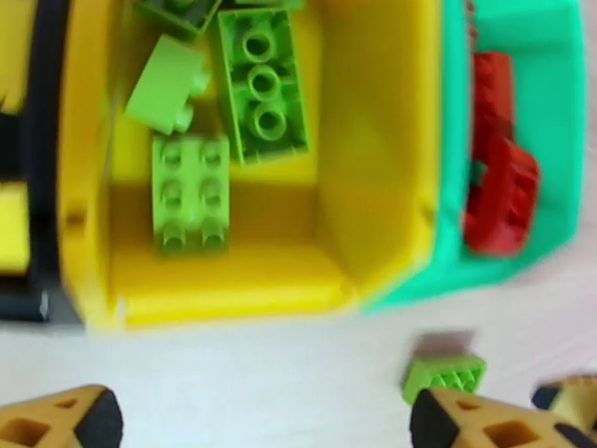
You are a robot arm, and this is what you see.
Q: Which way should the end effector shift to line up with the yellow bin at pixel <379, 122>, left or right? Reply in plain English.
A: It's right for the yellow bin at pixel <379, 122>.
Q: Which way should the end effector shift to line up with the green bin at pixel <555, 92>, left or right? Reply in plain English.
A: It's right for the green bin at pixel <555, 92>.
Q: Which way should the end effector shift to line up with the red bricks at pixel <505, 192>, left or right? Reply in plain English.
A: It's right for the red bricks at pixel <505, 192>.
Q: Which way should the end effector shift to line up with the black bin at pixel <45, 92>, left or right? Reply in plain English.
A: It's left for the black bin at pixel <45, 92>.
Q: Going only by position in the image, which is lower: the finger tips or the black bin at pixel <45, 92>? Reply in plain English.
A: In the image, the finger tips appear lower than the black bin at pixel <45, 92>.
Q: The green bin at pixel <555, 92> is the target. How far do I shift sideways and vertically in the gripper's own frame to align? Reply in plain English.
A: Move the gripper 6.3 inches right and 2.2 inches up.
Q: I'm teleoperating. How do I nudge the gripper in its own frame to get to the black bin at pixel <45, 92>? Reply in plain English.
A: The fingertips will meet the black bin at pixel <45, 92> after a gripper-frame move of 2.3 inches left, 2.6 inches up and 1.6 inches forward.
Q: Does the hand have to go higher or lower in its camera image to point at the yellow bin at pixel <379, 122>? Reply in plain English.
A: I'd say up.
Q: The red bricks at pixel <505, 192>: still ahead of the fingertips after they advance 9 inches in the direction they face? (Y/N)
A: N
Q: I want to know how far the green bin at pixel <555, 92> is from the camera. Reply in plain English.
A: The depth is 7.2 inches.
